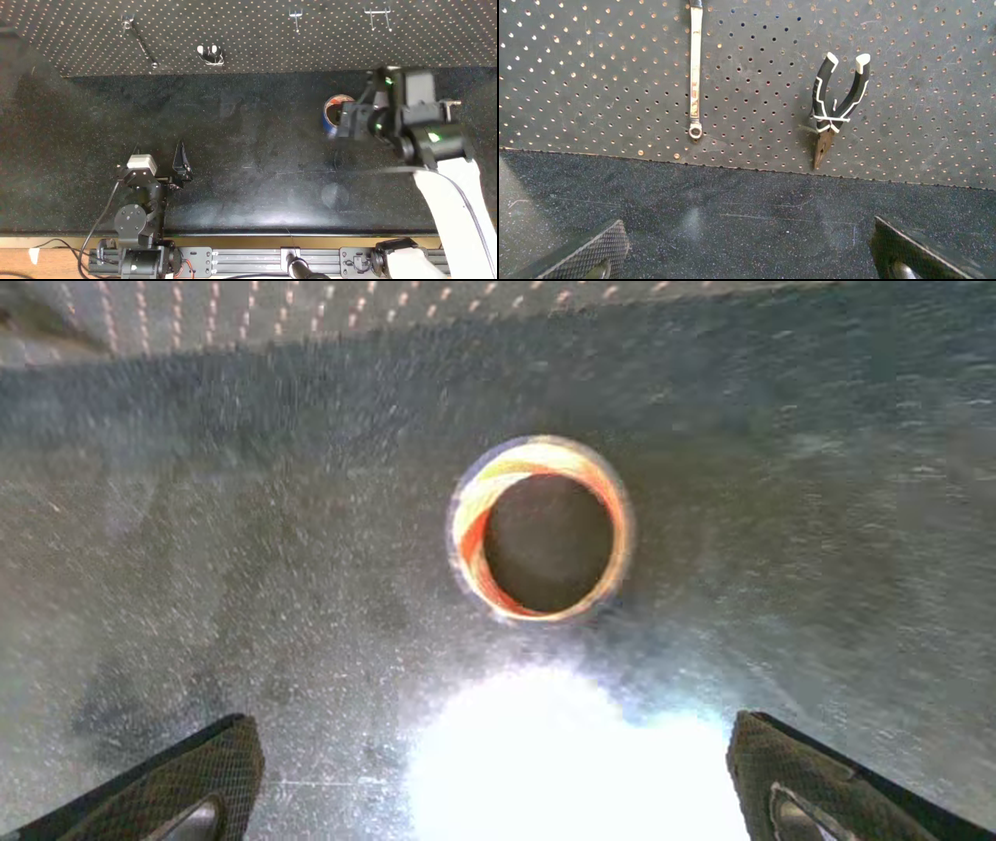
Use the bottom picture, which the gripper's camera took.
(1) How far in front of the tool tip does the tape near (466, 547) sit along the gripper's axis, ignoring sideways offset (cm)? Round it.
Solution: Approx. 16 centimetres.
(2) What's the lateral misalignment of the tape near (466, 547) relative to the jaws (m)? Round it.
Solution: Left by 0.02 metres.
